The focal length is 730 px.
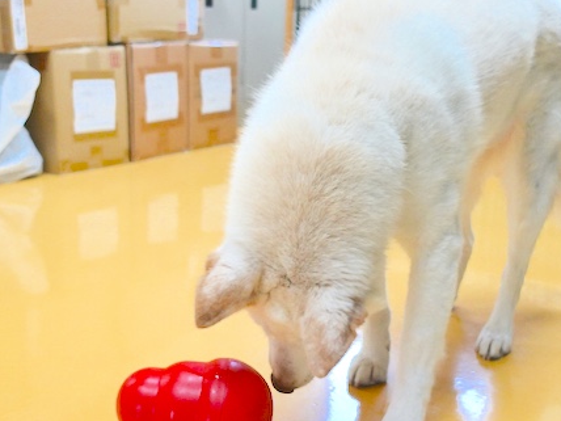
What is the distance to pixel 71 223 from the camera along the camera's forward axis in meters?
2.50

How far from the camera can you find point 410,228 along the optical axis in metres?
1.20

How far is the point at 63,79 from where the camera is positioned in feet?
10.2

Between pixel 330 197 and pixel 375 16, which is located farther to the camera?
pixel 375 16

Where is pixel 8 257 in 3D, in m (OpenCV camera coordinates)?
(-0.79, 0.14, 2.15)

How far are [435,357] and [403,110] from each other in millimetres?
450

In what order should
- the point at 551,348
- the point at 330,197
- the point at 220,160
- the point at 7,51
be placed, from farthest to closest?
1. the point at 220,160
2. the point at 7,51
3. the point at 551,348
4. the point at 330,197

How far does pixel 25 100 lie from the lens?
2.99 meters

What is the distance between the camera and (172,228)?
2.49m

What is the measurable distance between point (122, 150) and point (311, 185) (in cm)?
251

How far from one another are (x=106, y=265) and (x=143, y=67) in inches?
61.1

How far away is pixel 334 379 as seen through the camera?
1.52 metres

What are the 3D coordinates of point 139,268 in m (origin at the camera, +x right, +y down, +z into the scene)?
(-0.40, 0.17, 2.10)

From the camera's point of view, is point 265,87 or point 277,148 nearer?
point 277,148

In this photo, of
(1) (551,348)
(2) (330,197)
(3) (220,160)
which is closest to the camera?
(2) (330,197)

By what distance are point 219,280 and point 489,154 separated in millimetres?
898

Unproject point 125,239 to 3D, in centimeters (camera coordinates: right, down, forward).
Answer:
(-50, 9, 236)

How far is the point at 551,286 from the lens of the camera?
6.77 ft

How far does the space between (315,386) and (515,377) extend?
0.44 metres

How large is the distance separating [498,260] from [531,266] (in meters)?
0.10

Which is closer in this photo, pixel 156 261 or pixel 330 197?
pixel 330 197

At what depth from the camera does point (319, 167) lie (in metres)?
1.07

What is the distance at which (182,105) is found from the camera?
371 cm
